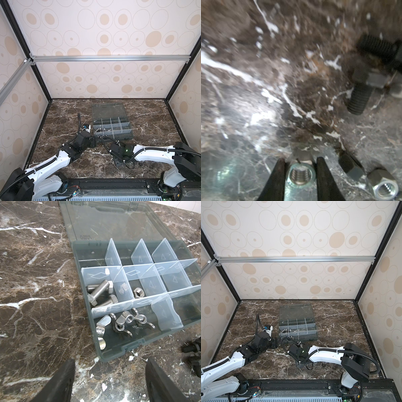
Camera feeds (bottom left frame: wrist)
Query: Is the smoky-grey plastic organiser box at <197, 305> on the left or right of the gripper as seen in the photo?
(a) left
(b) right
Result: b
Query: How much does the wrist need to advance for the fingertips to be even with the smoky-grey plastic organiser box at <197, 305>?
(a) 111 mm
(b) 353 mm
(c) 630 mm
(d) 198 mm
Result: d
